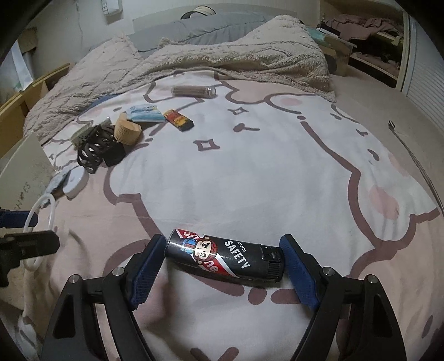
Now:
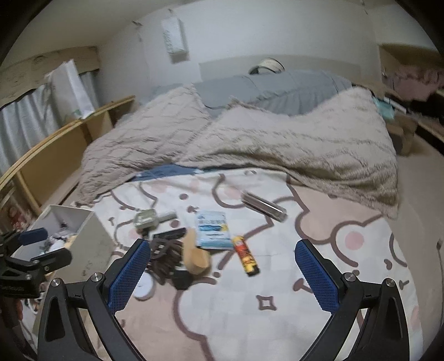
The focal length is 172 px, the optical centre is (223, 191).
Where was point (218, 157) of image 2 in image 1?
[149, 76]
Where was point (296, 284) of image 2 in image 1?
[236, 127]
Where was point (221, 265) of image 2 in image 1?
[153, 132]
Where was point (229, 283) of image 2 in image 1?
[163, 142]
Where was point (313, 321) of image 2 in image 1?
[270, 151]
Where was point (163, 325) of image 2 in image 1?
[92, 207]
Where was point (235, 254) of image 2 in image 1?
[167, 123]
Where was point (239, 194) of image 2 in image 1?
[169, 91]
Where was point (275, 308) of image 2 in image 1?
[218, 147]
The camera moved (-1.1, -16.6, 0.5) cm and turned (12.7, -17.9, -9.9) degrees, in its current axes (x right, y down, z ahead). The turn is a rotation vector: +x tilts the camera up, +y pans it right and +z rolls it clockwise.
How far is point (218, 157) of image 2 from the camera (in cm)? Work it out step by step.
In image 1: (149, 76)
Lens distortion: too large to triangulate
Depth ~ 49.3 cm
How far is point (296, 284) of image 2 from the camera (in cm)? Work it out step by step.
In image 1: (236, 127)
Lens distortion: too large to triangulate
Depth ~ 21.2 cm
